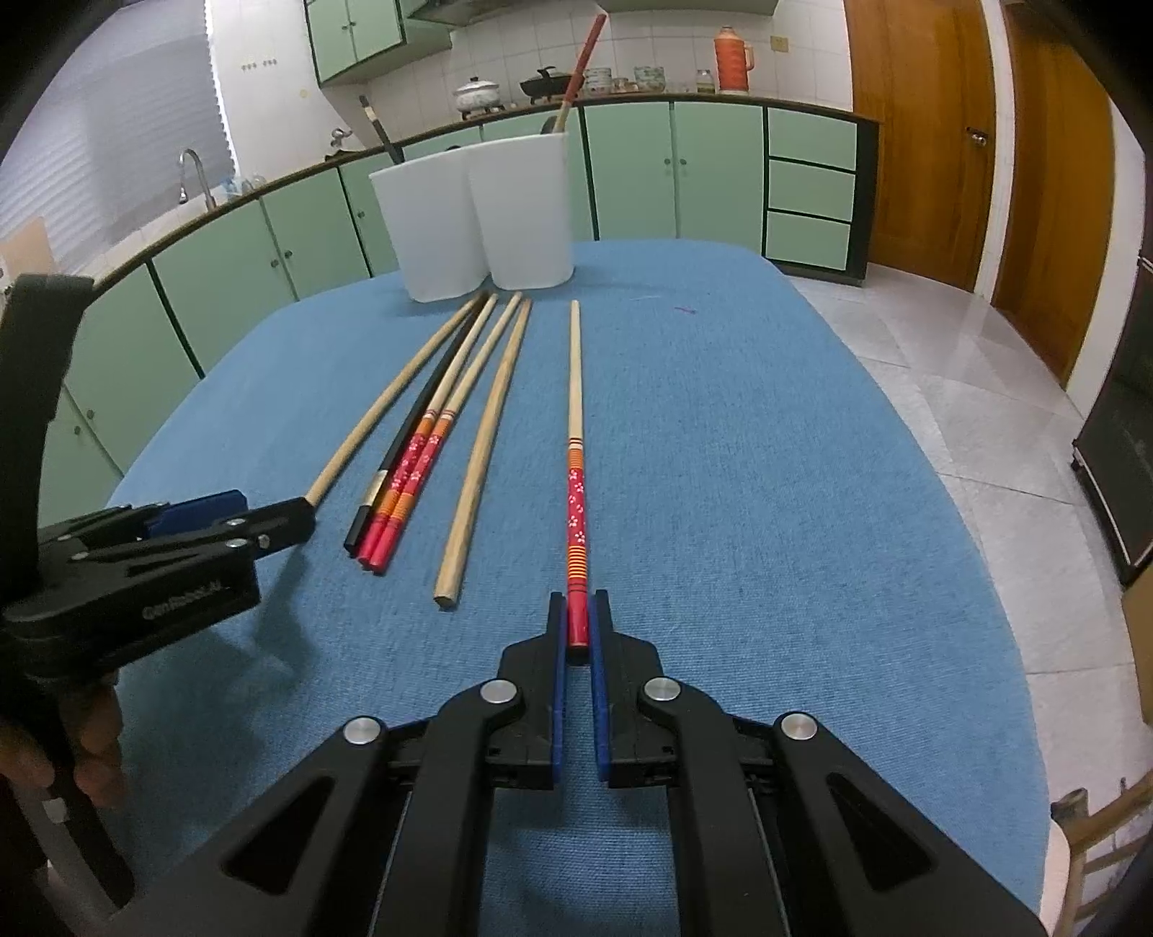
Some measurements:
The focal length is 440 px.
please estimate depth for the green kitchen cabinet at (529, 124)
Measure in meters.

1.384 m

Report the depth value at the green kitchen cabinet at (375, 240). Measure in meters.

1.641 m

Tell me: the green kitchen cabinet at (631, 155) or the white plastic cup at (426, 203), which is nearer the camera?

the white plastic cup

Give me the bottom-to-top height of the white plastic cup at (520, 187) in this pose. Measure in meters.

0.113 m

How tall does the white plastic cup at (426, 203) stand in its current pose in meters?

0.113 m

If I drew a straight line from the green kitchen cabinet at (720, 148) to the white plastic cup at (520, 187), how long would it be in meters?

1.628 m

